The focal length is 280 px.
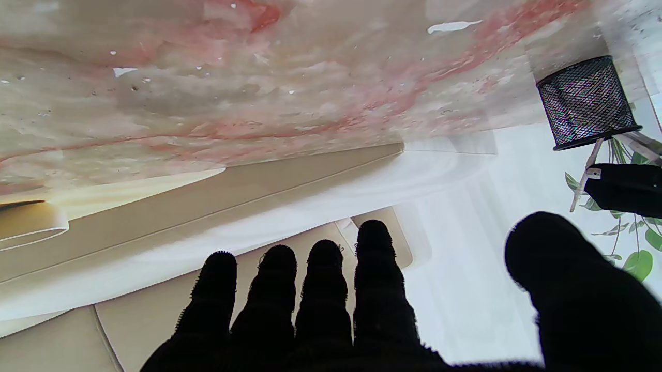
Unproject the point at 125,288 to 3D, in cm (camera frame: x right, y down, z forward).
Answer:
(-28.6, 15.1, 40.9)

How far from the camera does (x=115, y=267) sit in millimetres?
414

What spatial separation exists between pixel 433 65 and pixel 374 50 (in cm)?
8.3

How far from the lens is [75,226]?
0.431 metres

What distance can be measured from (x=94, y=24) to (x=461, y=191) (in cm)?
66.8

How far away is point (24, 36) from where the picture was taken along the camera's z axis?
145mm

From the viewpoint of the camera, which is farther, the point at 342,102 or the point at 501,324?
the point at 501,324

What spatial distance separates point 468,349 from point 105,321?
2.000ft

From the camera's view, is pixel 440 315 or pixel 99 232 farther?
pixel 440 315

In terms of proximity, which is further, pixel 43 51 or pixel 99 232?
pixel 99 232

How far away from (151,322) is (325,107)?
389 millimetres

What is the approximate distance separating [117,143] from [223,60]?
7.54 inches

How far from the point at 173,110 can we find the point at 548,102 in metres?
0.468

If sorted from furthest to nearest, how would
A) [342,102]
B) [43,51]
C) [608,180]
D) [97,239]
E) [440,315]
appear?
[440,315] → [97,239] → [608,180] → [342,102] → [43,51]

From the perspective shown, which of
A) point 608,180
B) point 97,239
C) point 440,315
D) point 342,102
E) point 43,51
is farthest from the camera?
point 440,315

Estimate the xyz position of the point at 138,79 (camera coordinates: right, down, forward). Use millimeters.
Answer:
(-132, -76, 203)

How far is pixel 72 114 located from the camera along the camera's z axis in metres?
0.230

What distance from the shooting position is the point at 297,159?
1.778 feet

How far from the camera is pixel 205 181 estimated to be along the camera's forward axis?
1.609 ft

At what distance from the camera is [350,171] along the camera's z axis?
1.851 ft

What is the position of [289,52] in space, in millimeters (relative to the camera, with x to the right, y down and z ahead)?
(-23, -97, 208)

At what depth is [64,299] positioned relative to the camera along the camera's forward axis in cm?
38.7

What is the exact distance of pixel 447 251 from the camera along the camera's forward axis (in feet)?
1.901
